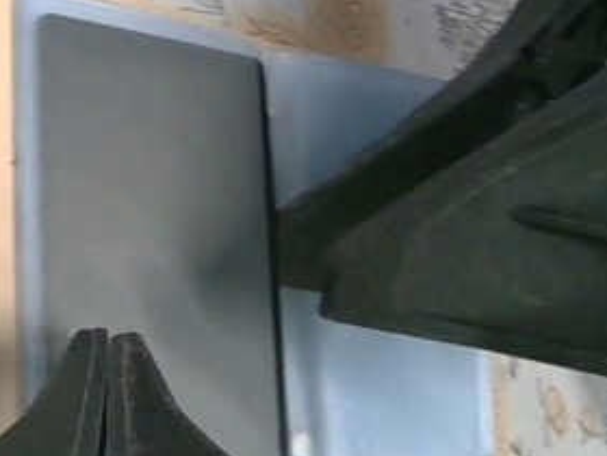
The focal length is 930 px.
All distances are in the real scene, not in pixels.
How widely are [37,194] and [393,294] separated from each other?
6.2 cm

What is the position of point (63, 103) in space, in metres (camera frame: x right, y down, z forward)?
(-0.043, -0.022, 0.163)

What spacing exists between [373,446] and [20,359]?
9.2 cm

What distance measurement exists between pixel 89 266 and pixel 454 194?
6.3cm

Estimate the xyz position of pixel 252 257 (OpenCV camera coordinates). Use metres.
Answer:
(-0.011, 0.006, 0.191)

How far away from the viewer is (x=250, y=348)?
18.6cm

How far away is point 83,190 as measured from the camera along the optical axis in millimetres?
162

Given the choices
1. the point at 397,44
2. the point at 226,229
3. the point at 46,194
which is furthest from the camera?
the point at 397,44

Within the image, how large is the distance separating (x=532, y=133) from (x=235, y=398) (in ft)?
0.237

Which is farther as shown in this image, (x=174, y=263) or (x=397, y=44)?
(x=397, y=44)

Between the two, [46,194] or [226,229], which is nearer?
[46,194]

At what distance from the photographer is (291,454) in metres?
0.192

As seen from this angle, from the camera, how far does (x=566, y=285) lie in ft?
0.563

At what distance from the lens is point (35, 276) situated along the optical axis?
0.152 metres

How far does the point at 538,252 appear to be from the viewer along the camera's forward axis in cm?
16.9

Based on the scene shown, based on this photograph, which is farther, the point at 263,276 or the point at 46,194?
the point at 263,276

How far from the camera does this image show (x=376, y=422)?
212 mm

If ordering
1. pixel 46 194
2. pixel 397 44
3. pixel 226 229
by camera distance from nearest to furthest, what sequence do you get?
pixel 46 194
pixel 226 229
pixel 397 44

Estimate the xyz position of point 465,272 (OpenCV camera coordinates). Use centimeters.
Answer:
(2.6, 0.7, 16.5)

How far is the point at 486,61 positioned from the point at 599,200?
0.054 metres

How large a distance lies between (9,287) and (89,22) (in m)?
0.054

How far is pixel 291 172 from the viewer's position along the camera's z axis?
0.205 meters

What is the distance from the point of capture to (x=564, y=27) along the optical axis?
215 mm
